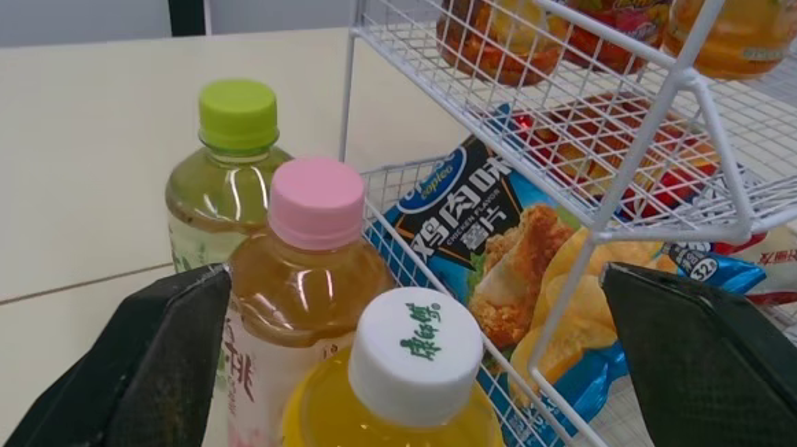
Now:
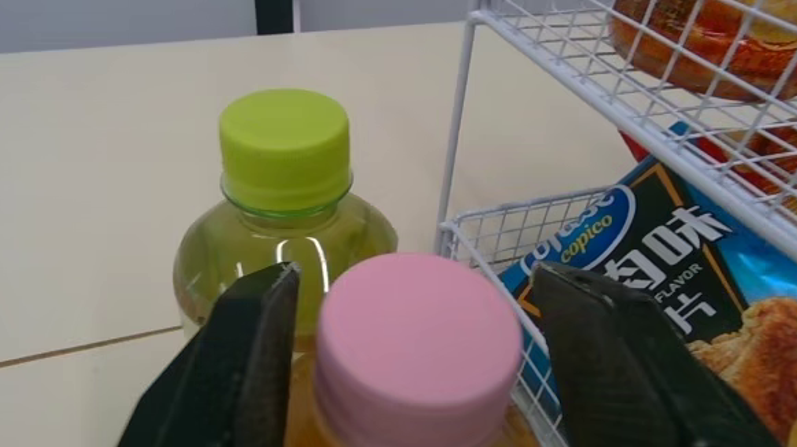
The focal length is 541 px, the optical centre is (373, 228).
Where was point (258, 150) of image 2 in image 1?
[224, 113]
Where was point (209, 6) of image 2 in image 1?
[123, 4]
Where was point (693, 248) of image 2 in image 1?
[496, 180]
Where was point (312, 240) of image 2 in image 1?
[254, 169]
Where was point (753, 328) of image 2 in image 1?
[525, 222]
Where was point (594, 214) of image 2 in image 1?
[442, 166]
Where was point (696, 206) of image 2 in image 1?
[500, 152]
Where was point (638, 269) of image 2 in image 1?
[466, 197]
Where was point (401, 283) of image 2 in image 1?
[308, 171]
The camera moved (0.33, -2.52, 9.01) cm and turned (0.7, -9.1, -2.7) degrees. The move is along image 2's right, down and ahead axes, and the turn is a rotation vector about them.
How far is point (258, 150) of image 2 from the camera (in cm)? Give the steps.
In image 1: (224, 113)
Lens distortion: small
Without the rotation = (224, 113) rotated by (-0.7, 9.1, 2.7) degrees = (319, 118)
Shift in x = 319 - 258 = 61 px
Pixels from centre = 319 - 373 = -54 px
Depth = (focal length * move right - pixels from centre * move ahead) / shift = (541 * 0.33 - (-54) * 9.01) / 61 = (178.53 - (-486.54)) / 61 = 665.07 / 61 = 10.9 cm
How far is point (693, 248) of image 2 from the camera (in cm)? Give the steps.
In image 1: (496, 180)
Lens distortion: small
Without the rotation = (496, 180) rotated by (-0.7, 9.1, 2.7) degrees = (593, 193)
Shift in x = 593 - 693 = -100 px
Pixels from centre = 593 - 373 = 220 px
Depth = (focal length * move right - pixels from centre * move ahead) / shift = (541 * 0.33 - 220 * 9.01) / (-100) = (178.53 - 1982.2) / (-100) = -1803.67 / (-100) = 18.0 cm
